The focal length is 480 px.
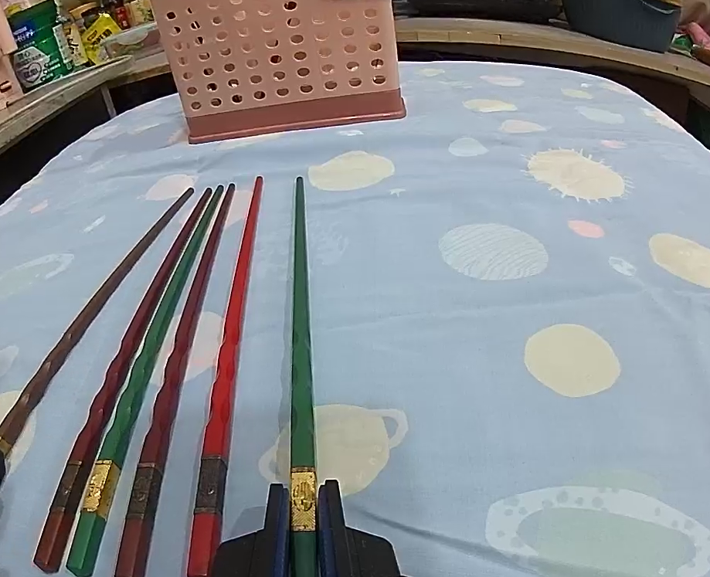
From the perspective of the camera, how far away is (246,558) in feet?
0.249

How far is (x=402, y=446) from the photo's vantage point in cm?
13.6

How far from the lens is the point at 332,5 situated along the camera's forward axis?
31.5 cm

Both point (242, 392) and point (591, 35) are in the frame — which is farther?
point (591, 35)

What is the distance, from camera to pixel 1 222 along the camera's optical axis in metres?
0.341

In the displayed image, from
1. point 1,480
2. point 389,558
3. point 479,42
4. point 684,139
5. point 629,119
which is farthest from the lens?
point 479,42

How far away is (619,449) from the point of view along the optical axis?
12.5 centimetres

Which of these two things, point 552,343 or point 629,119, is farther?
point 629,119

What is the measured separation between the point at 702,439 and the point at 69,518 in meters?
0.211

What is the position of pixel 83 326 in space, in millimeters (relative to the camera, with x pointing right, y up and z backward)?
(-127, -14, -200)

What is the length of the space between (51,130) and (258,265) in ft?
1.872

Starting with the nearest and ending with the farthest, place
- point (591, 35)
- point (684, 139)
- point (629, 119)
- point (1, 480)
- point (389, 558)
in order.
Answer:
point (389, 558), point (1, 480), point (684, 139), point (629, 119), point (591, 35)

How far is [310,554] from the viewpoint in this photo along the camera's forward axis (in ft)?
0.335

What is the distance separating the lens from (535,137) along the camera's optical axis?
0.318 metres

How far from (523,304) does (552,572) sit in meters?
0.104

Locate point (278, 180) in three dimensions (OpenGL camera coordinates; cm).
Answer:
(-4.6, 6.8, -29.1)

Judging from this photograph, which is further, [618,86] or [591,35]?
[591,35]

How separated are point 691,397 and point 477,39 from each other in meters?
0.607

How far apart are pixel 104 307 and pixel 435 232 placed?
0.533 feet

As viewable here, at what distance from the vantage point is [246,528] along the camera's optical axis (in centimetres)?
11.8

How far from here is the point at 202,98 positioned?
366 mm

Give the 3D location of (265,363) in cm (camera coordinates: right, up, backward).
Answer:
(-3.2, -2.7, -16.8)

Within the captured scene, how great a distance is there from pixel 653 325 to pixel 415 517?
0.408 feet
